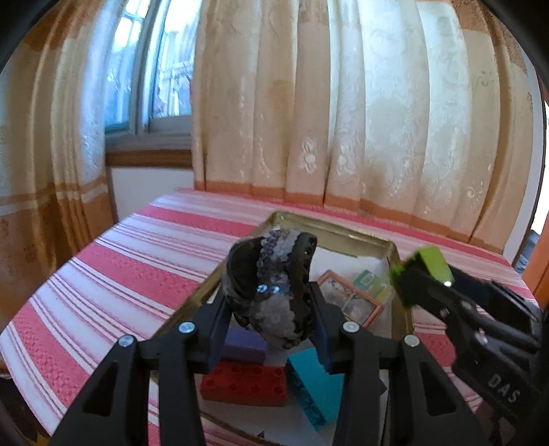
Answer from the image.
Along the camera's viewing axis, pixel (435, 306) is 8.1 centimetres out.
Seen from the camera, pixel (395, 221) lies at a depth of 46.6 centimetres.
The image puts pixel (372, 124) at a depth of 39.4 centimetres.
